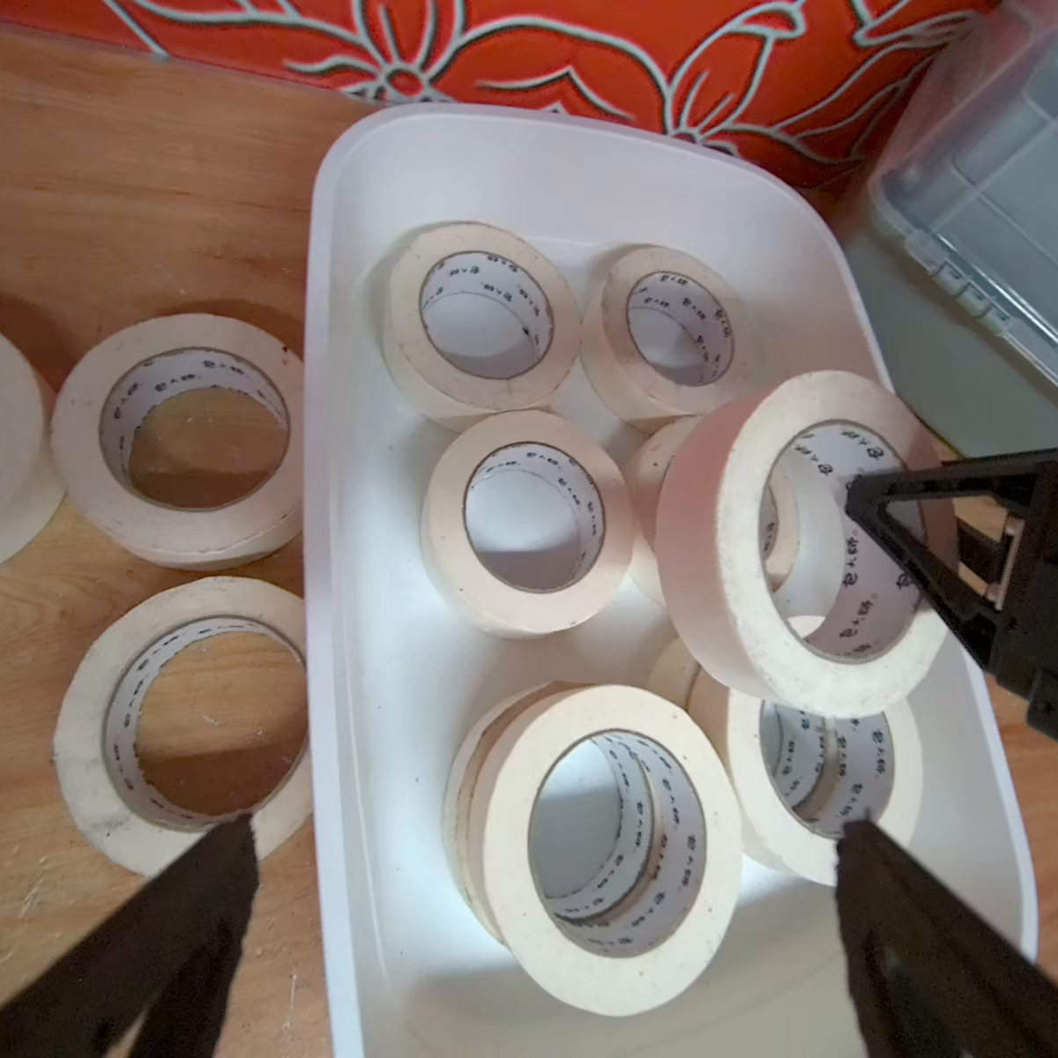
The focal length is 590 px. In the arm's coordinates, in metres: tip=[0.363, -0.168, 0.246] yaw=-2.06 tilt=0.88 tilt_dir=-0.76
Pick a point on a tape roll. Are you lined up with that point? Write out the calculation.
Tape roll: at (172, 354)
Where the gripper would land, going straight down: (397, 788)
Error right in the picture ≈ -0.126 m
Error up in the picture ≈ 0.186 m
Picture right, in the arm's axes = (cos(yaw), sin(yaw)) = (cos(-2.06), sin(-2.06)) = (-0.470, -0.883)
Picture up, in the arm's axes = (-sin(yaw), cos(yaw)) = (0.883, -0.470)
Move = error right × picture right + error up × picture up = -0.126 × (-0.470, -0.883) + 0.186 × (0.883, -0.470) = (0.223, 0.024) m
New position = tip + move = (0.363, -0.168) + (0.223, 0.024) = (0.586, -0.144) m
Distance to move = √(0.223² + 0.024²) = 0.224 m
Lined up (within 0.02 m)? 0.224 ≥ 0.02, so no
